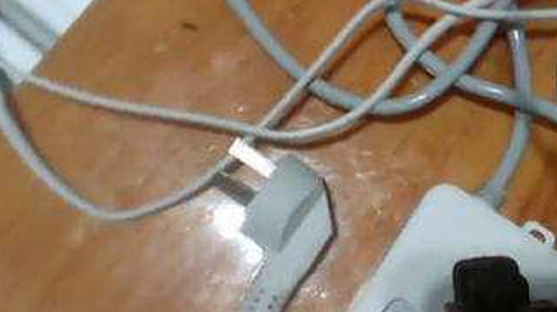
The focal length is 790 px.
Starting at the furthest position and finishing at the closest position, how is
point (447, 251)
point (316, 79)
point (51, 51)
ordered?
point (51, 51), point (316, 79), point (447, 251)

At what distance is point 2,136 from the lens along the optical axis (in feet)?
1.117

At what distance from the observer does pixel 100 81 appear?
0.340 m

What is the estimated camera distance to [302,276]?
1.057ft

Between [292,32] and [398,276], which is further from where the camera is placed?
[292,32]

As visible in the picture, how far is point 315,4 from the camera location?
1.107 ft

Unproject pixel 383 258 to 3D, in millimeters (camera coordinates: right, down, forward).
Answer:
(43, 42, 320)

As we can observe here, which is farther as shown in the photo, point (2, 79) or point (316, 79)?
point (2, 79)

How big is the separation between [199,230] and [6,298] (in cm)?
8.0

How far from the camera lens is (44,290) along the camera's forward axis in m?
0.330

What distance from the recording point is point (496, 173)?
30.9 centimetres

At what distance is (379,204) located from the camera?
32.4 centimetres

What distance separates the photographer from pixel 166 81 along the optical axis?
33.8 cm

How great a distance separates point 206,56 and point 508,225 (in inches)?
5.64

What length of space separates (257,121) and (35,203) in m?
0.095

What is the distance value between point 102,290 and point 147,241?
0.026m

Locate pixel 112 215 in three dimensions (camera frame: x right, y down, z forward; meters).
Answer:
(-0.066, 0.024, 0.329)

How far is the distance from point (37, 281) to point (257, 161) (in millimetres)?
102

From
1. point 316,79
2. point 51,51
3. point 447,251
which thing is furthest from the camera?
point 51,51

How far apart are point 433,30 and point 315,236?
9.4cm

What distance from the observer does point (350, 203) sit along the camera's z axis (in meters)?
0.325

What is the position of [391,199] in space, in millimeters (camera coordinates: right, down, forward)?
(47, 18, 324)

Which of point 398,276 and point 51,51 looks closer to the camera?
point 398,276
